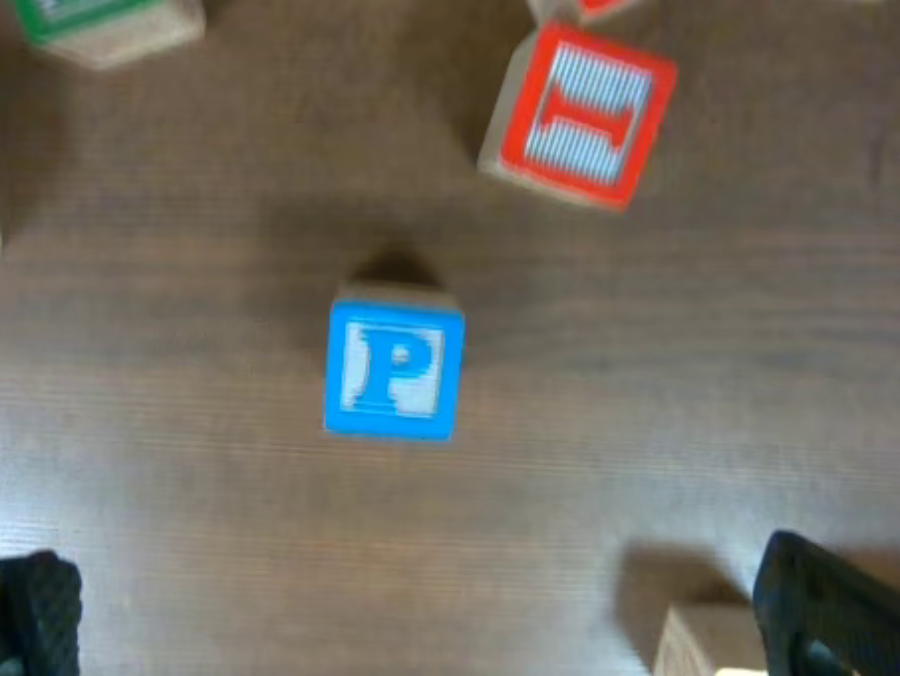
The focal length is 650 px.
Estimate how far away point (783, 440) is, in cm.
18.6
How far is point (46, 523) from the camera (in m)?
0.19
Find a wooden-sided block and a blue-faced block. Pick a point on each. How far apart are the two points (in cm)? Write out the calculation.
Wooden-sided block: at (104, 32), depth ≈ 13.4 cm
Blue-faced block: at (394, 346), depth ≈ 14.7 cm
Offset in the image plane ≈ 8.9 cm
Depth offset = 14.7 - 13.4 = 1.3 cm
Straight-line distance = √(offset in the image plane² + depth offset²) = √(8.9² + 1.3²) = 9.0 cm
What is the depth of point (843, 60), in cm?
15.9
